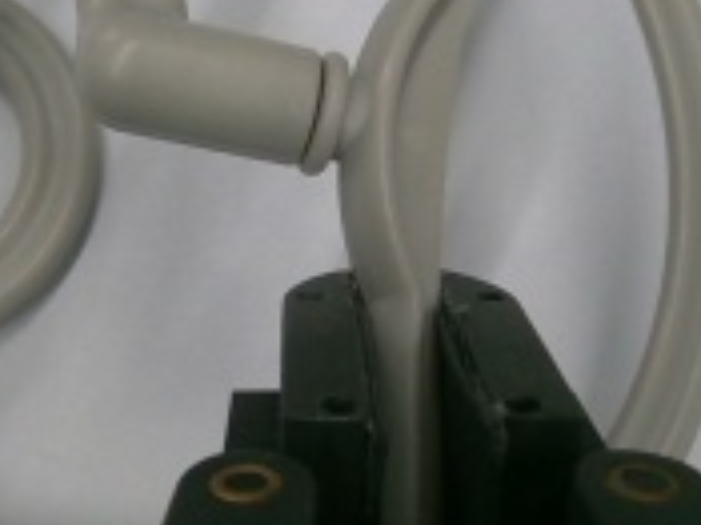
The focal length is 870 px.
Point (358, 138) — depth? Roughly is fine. 0.09 metres
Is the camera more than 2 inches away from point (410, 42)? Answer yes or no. yes
